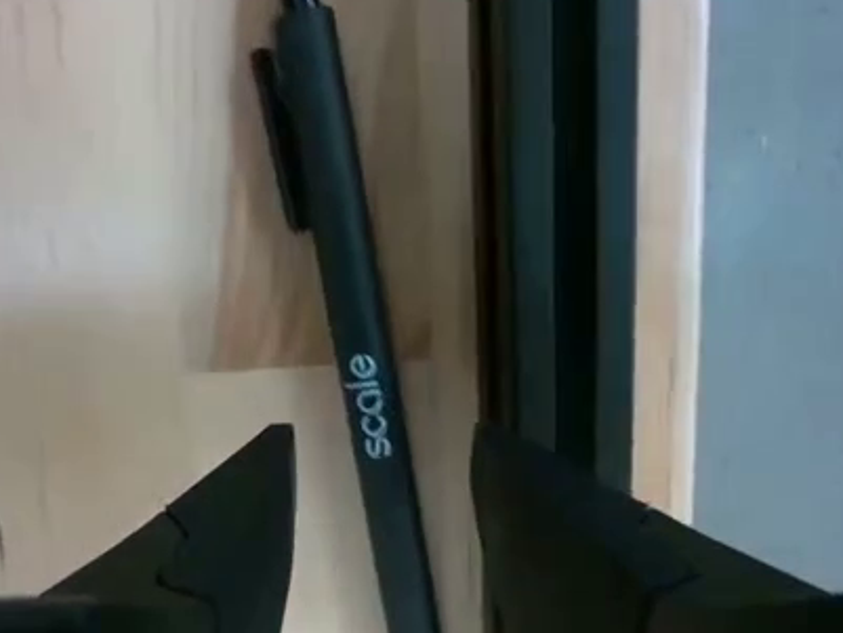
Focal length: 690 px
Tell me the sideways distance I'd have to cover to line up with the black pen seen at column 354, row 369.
7 millimetres left, more or less.
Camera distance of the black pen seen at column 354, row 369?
Close to 114 millimetres.
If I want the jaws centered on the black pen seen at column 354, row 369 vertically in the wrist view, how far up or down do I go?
Looks like 12 millimetres up.
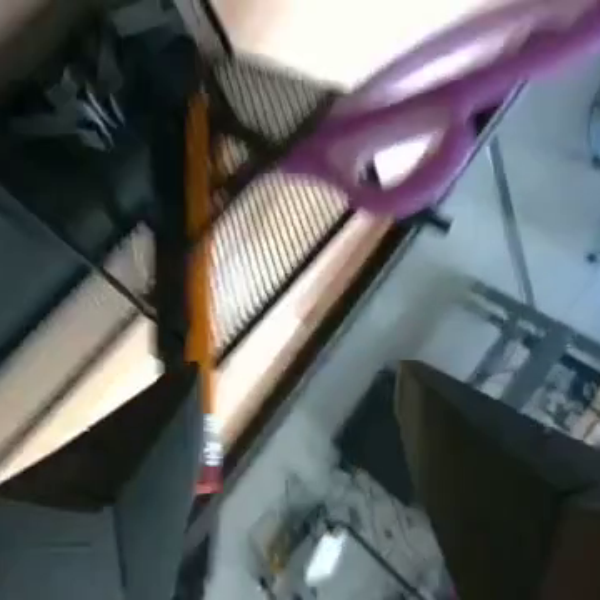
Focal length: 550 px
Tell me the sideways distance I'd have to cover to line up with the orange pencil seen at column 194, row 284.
34 millimetres left, more or less.
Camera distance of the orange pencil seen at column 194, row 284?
Close to 189 millimetres.
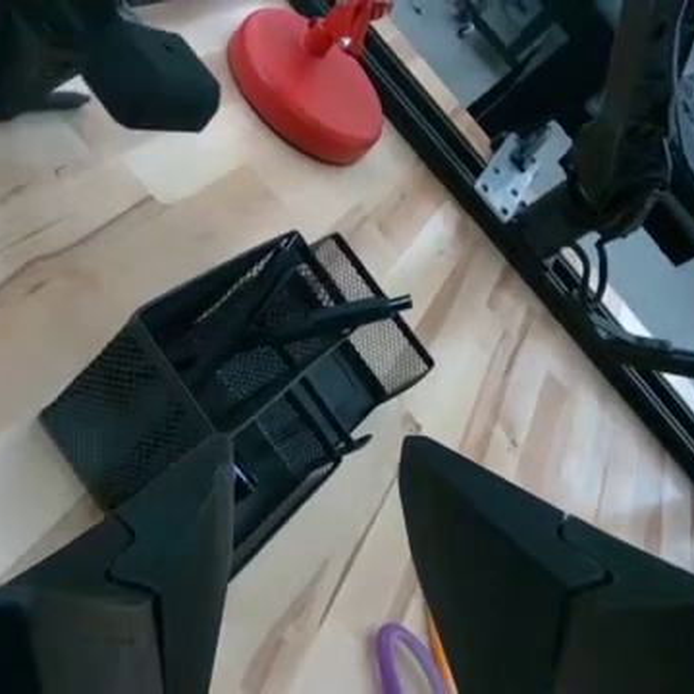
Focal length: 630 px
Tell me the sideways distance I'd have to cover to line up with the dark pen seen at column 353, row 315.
29 millimetres right, more or less.
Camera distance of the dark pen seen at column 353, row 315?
Close to 277 millimetres.
